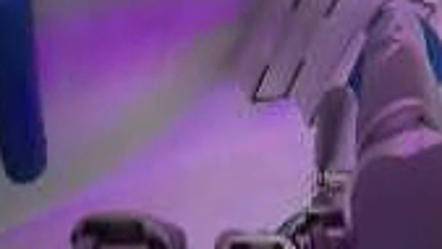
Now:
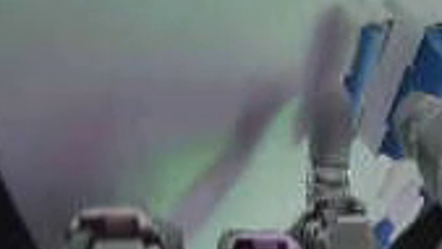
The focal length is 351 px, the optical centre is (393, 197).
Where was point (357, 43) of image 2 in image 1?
out of view
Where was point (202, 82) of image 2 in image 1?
out of view
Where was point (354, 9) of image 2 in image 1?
out of view
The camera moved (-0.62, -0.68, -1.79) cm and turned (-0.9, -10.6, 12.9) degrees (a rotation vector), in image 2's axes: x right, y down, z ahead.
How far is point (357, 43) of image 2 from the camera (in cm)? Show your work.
Same point in image 1: out of view, so can't triangulate
Depth: about 12.3 cm
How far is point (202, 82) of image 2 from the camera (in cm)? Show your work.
Same point in image 1: out of view, so can't triangulate
Depth: about 9.5 cm
